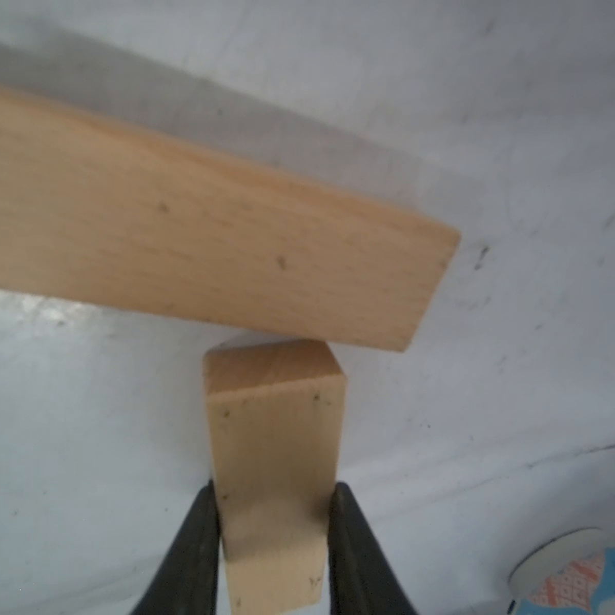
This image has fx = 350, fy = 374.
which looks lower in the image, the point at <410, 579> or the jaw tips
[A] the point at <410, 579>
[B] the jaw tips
[A]
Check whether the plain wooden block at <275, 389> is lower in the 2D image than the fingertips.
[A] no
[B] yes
[A]
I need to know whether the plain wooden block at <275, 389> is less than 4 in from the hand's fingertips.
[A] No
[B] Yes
[B]
